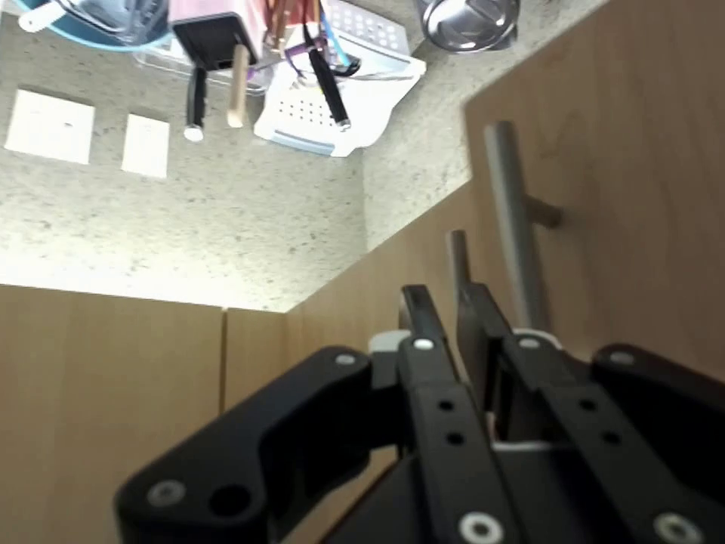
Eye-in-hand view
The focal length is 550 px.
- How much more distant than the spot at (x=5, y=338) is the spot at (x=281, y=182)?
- approx. 55.6cm
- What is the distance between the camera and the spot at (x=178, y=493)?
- approx. 8.3cm
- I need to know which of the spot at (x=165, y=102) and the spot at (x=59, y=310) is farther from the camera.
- the spot at (x=165, y=102)
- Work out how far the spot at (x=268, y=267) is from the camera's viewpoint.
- approx. 100.3cm
